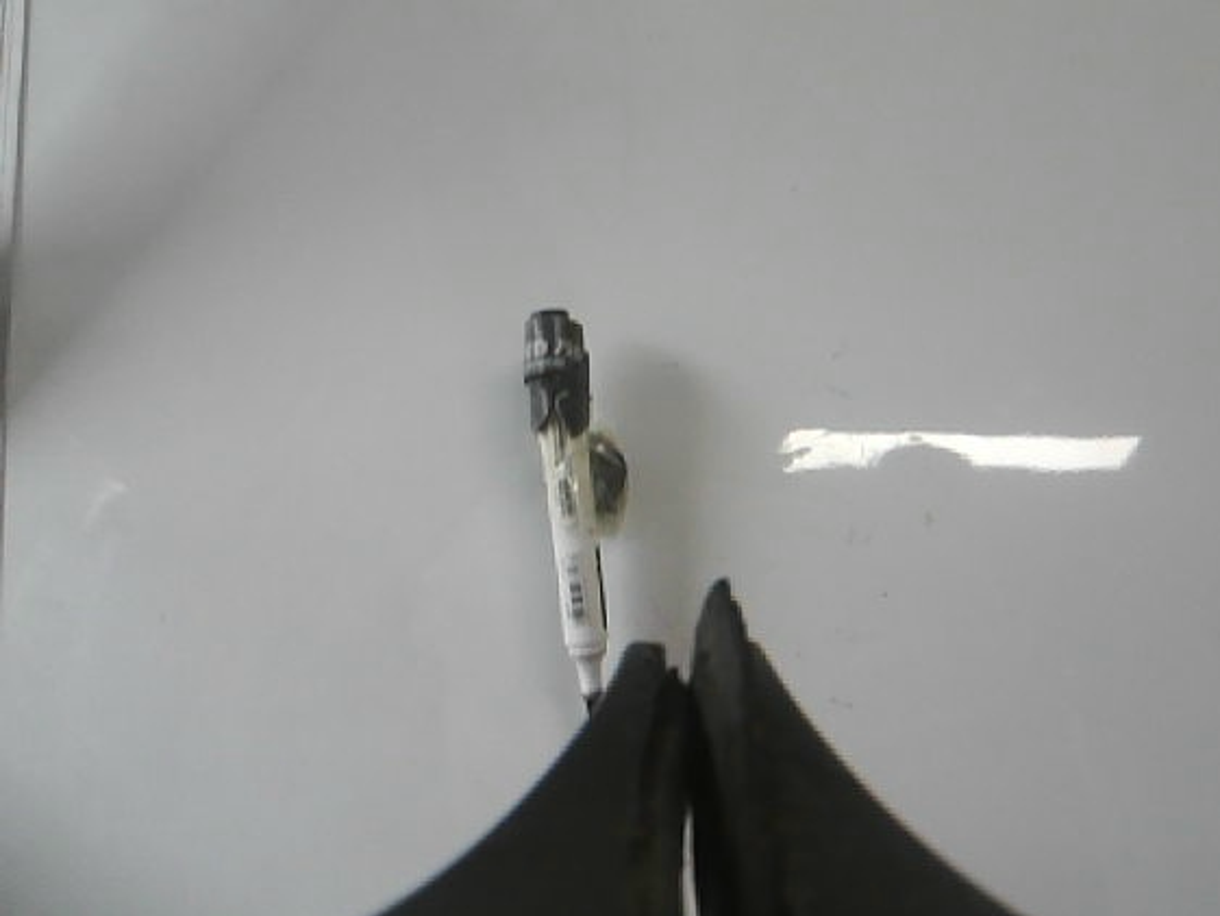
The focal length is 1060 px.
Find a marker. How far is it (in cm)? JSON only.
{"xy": [557, 360], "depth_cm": 33.9}
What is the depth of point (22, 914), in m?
0.364
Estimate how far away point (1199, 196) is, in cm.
36.7
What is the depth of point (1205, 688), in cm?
35.8
